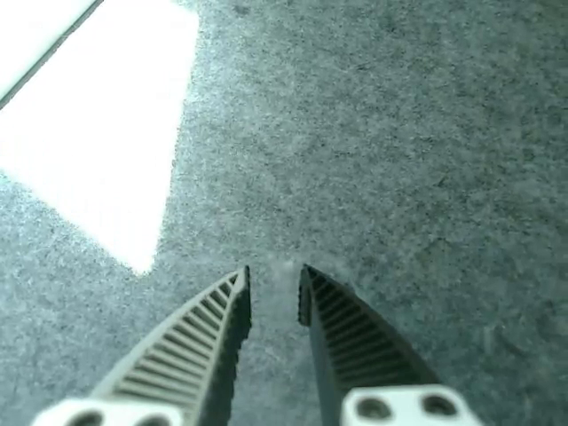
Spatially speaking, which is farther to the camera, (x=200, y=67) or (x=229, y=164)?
(x=200, y=67)

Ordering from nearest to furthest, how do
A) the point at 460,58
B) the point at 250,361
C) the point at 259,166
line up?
the point at 250,361 < the point at 259,166 < the point at 460,58

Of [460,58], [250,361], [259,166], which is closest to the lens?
[250,361]

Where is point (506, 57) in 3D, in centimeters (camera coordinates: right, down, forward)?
(13.2, -9.2, 23.6)

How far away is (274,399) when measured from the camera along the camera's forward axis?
6.71 inches

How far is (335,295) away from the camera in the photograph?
4.67 inches

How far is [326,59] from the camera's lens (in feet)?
0.784

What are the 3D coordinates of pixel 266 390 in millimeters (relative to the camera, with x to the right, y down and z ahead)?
(-7, 75, 172)

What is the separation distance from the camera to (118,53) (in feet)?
0.798

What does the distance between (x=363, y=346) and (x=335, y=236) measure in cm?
10.2

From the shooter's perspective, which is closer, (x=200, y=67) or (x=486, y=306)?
(x=486, y=306)

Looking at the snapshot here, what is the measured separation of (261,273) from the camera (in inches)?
7.53

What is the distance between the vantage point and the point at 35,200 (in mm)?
208

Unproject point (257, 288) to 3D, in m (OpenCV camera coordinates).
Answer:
(-0.012, 0.035, 0.189)

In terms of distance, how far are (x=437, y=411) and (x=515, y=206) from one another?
0.517 feet

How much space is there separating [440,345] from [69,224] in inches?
7.32

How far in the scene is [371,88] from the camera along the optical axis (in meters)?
0.230

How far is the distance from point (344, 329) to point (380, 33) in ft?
0.670

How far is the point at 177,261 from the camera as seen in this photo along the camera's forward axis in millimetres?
195

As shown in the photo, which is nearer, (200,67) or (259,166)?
(259,166)

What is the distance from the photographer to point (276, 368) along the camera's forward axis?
17.5 cm

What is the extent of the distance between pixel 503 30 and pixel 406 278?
0.559 feet

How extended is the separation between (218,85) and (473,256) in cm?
16.5
